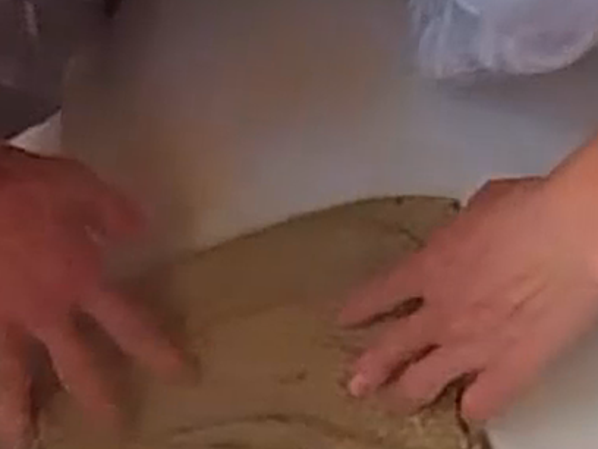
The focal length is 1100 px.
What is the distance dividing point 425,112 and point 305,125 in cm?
7.7

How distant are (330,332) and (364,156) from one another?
148 millimetres

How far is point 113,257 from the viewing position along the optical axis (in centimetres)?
55.0

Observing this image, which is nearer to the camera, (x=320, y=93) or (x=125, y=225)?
(x=125, y=225)

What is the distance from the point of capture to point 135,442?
555 mm

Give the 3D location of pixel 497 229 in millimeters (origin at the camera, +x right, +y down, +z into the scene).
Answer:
(85, 2, 471)

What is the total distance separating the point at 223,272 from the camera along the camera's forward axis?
1.988 ft

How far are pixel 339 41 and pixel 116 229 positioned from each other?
0.23 m

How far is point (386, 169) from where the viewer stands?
2.227 feet

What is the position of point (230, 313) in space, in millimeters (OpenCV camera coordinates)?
(-35, 46, 594)

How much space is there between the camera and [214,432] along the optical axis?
56.4 centimetres

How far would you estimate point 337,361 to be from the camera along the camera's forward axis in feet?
1.88

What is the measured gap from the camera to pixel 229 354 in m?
0.58

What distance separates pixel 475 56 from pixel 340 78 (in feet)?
0.77

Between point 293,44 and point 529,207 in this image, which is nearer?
point 529,207

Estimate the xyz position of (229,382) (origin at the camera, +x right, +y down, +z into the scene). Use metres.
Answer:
(-0.035, 0.080, 0.579)

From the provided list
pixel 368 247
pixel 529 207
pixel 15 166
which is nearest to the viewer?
pixel 529 207

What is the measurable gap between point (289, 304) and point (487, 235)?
0.15 metres

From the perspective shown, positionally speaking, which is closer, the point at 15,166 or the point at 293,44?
the point at 15,166

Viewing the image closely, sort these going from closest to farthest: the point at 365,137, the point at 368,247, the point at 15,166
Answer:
the point at 15,166
the point at 368,247
the point at 365,137

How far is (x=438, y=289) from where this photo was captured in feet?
1.65

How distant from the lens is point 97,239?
0.54m

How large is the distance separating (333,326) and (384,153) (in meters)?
0.14
